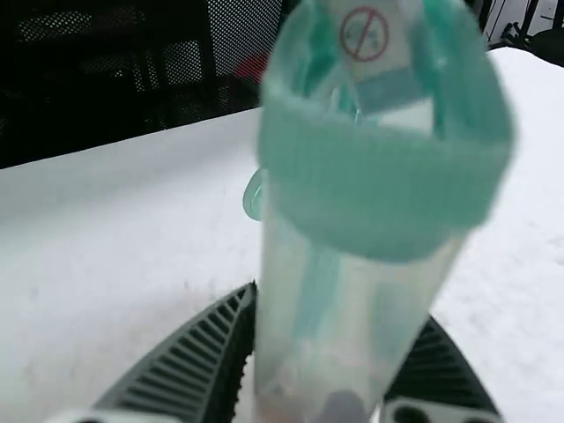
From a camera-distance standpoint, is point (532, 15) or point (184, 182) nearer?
point (184, 182)

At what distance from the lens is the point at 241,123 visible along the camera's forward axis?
1.532 feet

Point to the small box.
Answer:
(366, 40)

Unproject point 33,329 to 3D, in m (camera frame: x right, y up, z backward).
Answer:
(-0.168, -0.077, -0.269)

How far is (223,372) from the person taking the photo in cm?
9.3

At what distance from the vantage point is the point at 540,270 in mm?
295

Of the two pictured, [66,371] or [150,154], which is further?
[150,154]

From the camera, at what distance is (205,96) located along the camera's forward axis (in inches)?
22.63

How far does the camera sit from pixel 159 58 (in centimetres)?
51.0

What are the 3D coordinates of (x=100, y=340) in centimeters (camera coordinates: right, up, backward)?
(-12.0, -8.2, -26.2)

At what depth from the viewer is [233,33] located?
530 mm

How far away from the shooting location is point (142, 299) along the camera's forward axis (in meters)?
0.28

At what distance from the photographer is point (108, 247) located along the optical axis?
324 mm

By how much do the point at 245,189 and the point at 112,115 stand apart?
0.27 meters

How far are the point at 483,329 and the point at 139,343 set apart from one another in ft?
0.73

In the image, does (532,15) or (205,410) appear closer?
(205,410)

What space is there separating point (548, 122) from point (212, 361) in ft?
1.65

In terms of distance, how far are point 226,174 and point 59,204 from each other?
0.15 m
